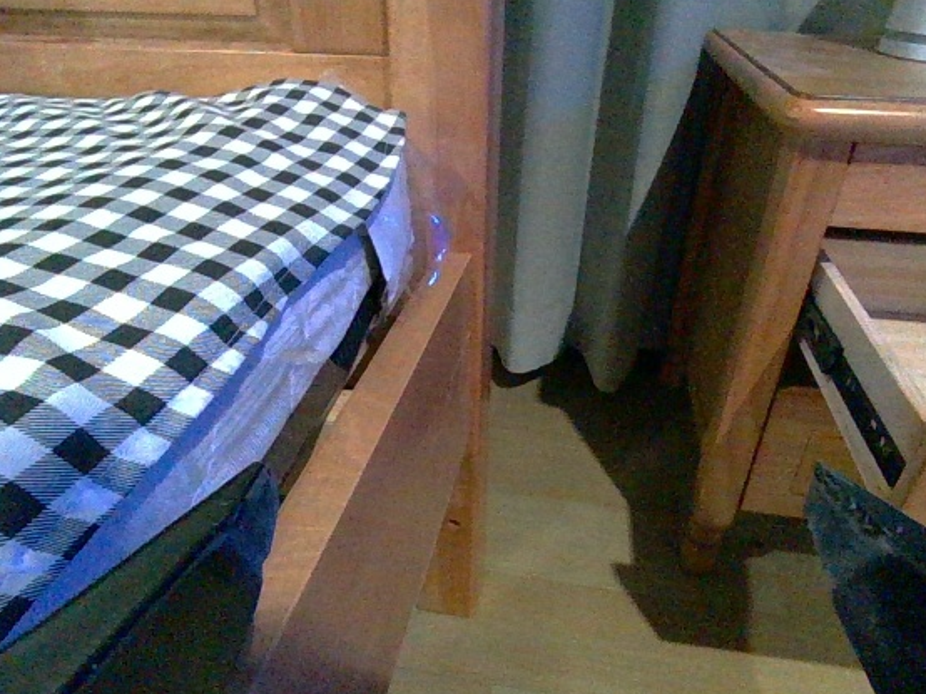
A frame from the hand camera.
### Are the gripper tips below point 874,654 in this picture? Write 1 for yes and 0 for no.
0.

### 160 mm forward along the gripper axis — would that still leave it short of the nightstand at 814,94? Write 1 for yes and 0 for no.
1

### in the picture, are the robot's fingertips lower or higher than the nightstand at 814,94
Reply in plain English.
In the picture, the robot's fingertips appear lower than the nightstand at 814,94.

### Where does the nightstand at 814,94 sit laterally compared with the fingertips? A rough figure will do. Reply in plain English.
Looks like 214 mm to the right.

